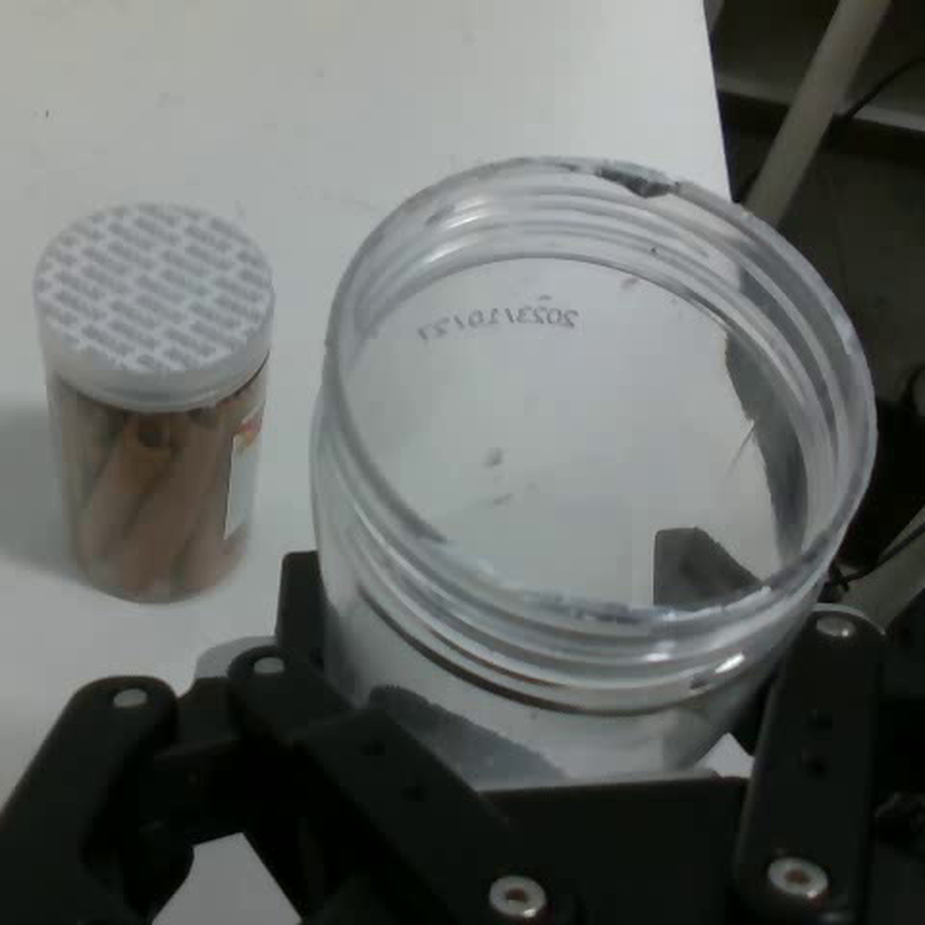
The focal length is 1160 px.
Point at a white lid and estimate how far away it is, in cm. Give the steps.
Location: (151, 293)
Edge pixels: (37, 307), (272, 307)
Span in pixels = 272 - 37 = 235 px
Physical span ~ 6.1 cm
Distance = focal length * physical span / span in pixels = 1160 * 6.1 / 235 = 30.1 cm
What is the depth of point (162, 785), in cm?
13.2
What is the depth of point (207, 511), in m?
0.351
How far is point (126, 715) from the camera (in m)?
0.133
